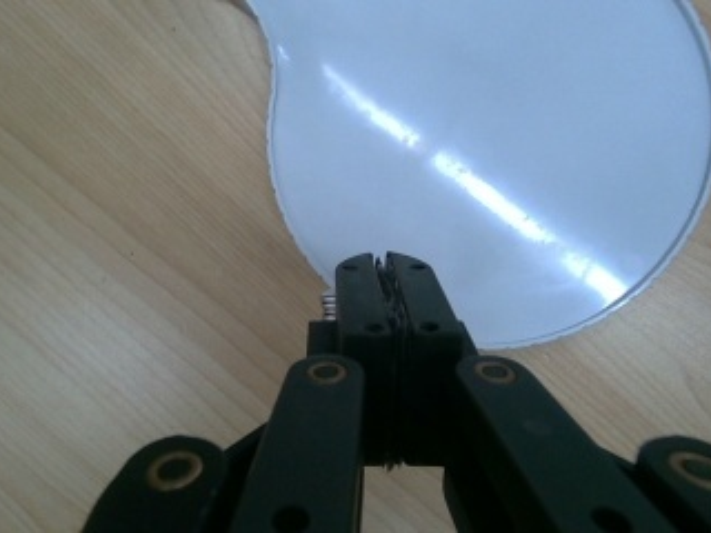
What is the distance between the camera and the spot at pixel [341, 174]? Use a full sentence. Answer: From the viewpoint of this photo, the spot at pixel [341, 174] is 193 millimetres away.
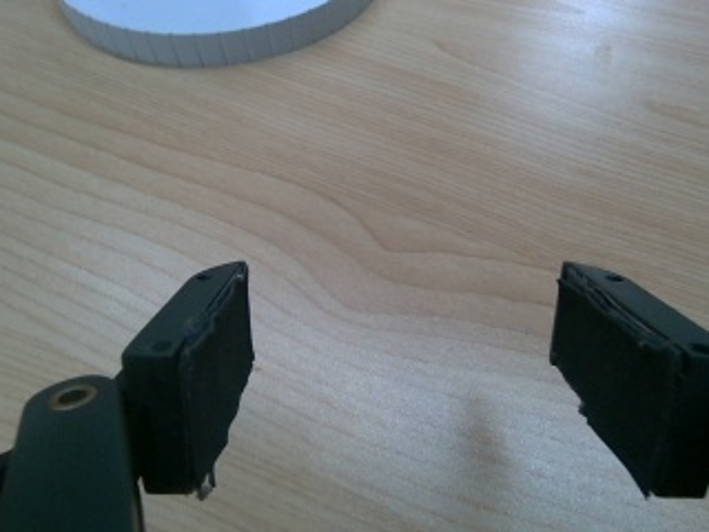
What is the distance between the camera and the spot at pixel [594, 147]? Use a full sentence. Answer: From the viewpoint of this photo, the spot at pixel [594, 147] is 183 millimetres away.
